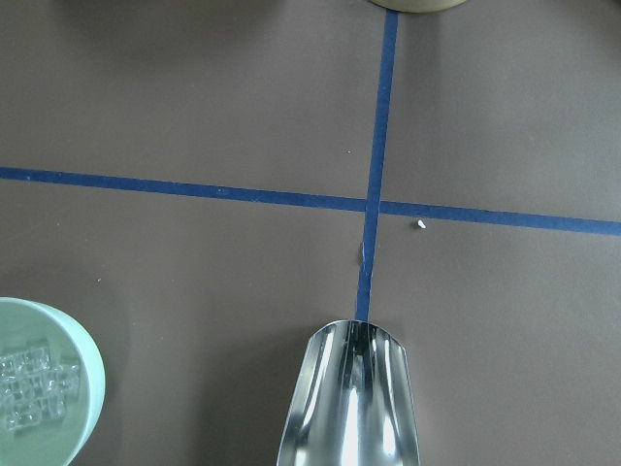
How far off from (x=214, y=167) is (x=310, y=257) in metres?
0.108

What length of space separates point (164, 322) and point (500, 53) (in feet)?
1.120

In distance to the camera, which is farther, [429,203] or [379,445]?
[429,203]

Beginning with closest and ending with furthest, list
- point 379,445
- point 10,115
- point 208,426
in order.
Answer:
point 379,445
point 208,426
point 10,115

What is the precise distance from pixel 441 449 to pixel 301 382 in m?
0.120

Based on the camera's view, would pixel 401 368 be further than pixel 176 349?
No

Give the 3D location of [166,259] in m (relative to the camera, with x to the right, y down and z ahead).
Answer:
(-0.118, 0.023, 0.365)

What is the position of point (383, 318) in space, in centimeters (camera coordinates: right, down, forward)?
(5.6, 6.8, 34.8)

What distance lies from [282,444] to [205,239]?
0.165 meters

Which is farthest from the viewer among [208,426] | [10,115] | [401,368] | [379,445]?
[10,115]

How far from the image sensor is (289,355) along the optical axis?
0.352 meters

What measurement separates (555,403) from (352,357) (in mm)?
156

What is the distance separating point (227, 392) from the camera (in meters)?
0.354

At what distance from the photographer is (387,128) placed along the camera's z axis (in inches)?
14.00

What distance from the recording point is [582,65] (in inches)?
13.61

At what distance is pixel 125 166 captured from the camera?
372mm

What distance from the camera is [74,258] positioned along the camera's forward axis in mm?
372

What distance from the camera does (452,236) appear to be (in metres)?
0.347

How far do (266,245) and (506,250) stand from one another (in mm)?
185

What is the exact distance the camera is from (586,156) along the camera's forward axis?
0.342m

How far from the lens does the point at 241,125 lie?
0.366 m

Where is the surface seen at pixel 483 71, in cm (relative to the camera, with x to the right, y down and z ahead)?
(13.5, -12.6, 35.2)
